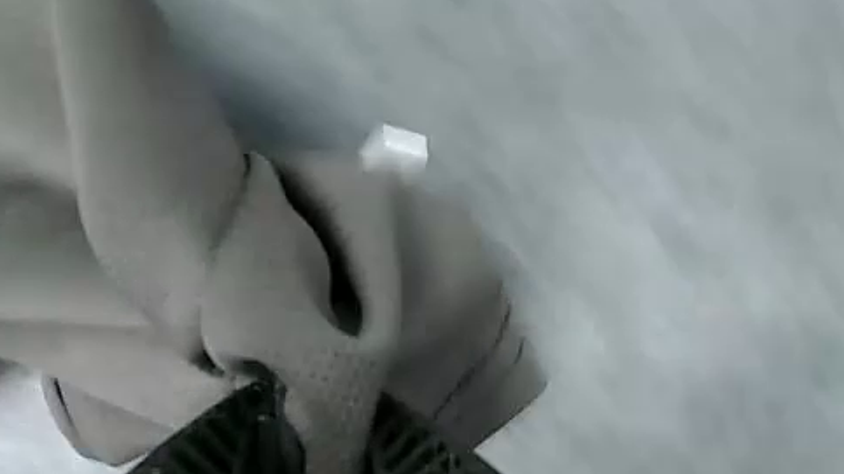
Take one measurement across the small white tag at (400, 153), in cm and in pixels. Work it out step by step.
Real span: about 1.9 cm
Edge pixels: (364, 144), (427, 160)
Span in the image = sqrt((427 - 364)^2 + (160 - 144)^2) = 65 px
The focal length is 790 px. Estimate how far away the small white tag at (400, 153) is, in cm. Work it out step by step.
Depth = focal length * real span / span in the image = 790 * 1.9 / 65 = 23.1 cm
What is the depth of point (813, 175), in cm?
23.4
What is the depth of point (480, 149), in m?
0.236
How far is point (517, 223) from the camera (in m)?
0.239
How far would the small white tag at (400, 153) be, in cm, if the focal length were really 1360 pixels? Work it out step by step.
Depth = focal length * real span / span in the image = 1360 * 1.9 / 65 = 39.8 cm
